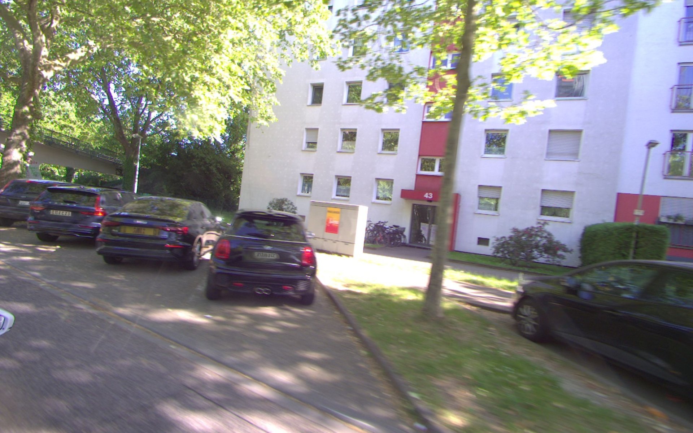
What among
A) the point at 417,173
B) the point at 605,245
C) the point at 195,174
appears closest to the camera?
the point at 605,245

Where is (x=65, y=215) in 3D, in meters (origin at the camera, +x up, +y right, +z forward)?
(0.22, -6.51, 8.21)

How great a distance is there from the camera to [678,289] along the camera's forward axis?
3700 mm

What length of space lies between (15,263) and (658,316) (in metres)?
9.57

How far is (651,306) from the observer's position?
3839mm

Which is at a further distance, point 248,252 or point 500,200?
point 500,200

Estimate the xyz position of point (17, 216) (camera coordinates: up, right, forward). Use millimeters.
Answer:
(257, -9386, 10104)

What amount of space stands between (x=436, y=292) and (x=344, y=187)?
1689 centimetres

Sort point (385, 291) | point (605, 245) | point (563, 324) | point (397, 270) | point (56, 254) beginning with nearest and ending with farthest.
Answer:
point (563, 324) < point (385, 291) < point (56, 254) < point (397, 270) < point (605, 245)

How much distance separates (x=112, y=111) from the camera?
97.3 ft

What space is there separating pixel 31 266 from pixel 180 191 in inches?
1219

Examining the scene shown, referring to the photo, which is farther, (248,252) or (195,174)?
(195,174)

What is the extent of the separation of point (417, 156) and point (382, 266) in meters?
10.4

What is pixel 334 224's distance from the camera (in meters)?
12.1

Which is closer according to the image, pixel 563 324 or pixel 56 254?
pixel 563 324

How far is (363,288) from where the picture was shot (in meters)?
7.25

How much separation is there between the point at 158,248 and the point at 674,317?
7408mm

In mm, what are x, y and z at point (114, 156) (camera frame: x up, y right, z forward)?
(7771, -26864, 40908)

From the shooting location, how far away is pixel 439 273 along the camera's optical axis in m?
5.08

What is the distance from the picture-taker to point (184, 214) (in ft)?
24.1

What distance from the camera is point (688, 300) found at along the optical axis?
355 cm

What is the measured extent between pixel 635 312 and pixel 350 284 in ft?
15.9

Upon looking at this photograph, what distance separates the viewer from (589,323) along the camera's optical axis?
4.54 m
